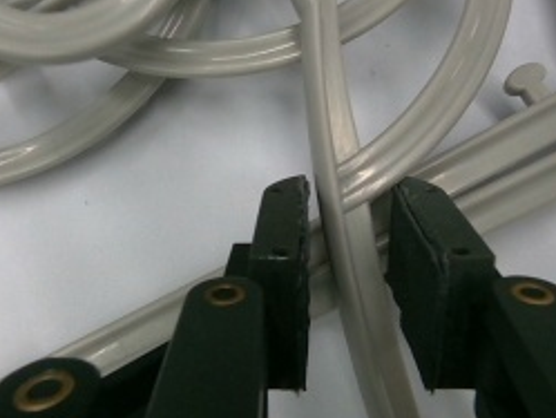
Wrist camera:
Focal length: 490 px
Q: Pick the nearer of the surface at (x=197, y=323) and the surface at (x=467, y=155).
[A] the surface at (x=467, y=155) [B] the surface at (x=197, y=323)
A: [B]
Q: Pick the nearer of the surface at (x=132, y=385) and the surface at (x=139, y=23).
[A] the surface at (x=139, y=23) [B] the surface at (x=132, y=385)
A: [B]
Q: Pick the nearer of the surface at (x=217, y=74) and the surface at (x=253, y=273).
[A] the surface at (x=253, y=273) [B] the surface at (x=217, y=74)
A: [A]
Q: Depth to the surface at (x=41, y=168), please.
[A] 0.131 metres [B] 0.077 metres
A: [A]
Q: Now find how far the surface at (x=139, y=23) is from the surface at (x=467, y=155).
[A] 0.284 metres [B] 0.070 metres [C] 0.141 metres [D] 0.035 metres
A: [B]
